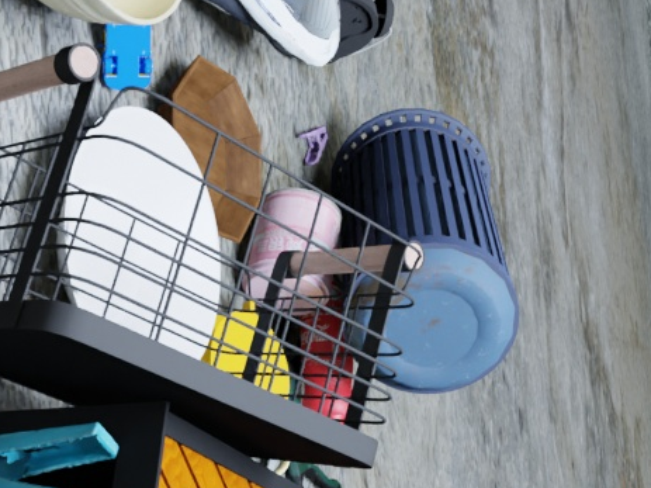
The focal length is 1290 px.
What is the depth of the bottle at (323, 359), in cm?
101.6
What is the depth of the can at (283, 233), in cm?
98.0
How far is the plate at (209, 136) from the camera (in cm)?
91.6
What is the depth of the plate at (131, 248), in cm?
80.0
